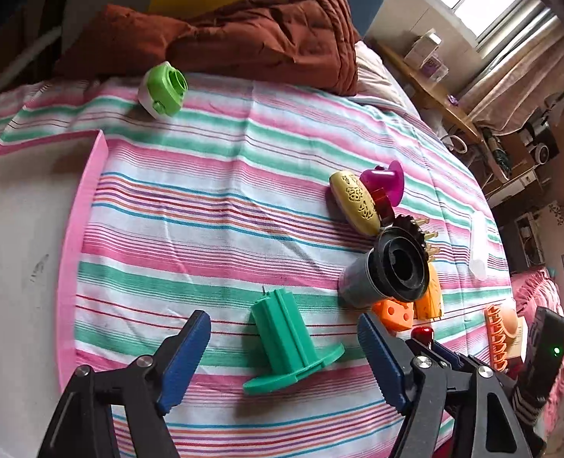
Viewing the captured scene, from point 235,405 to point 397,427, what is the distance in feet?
0.556

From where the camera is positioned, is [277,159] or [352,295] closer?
[352,295]

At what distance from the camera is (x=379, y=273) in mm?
148

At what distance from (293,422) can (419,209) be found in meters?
0.311

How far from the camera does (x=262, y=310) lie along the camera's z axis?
143 mm

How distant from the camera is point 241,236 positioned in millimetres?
187

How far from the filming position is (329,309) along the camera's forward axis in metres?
0.188

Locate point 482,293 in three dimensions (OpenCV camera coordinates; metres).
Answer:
(0.360, 0.105, 0.297)

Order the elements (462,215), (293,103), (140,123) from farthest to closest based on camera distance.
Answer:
1. (462,215)
2. (293,103)
3. (140,123)

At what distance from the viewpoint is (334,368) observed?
165 millimetres

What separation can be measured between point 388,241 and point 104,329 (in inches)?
8.30

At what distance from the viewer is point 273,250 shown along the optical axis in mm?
195

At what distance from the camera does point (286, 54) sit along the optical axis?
0.877 ft

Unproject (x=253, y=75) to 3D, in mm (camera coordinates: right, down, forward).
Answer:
(-40, -218, 283)

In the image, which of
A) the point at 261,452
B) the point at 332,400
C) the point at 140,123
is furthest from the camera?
the point at 140,123

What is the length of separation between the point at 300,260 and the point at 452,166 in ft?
1.611

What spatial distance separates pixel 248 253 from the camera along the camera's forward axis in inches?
7.26

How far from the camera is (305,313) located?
0.589 feet

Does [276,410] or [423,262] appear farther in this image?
[423,262]

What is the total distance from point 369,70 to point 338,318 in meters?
0.539

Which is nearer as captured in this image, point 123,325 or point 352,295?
point 123,325

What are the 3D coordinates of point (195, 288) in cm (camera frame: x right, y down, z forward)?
(-6.2, 4.2, 15.7)

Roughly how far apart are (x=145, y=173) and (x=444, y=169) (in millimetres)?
523
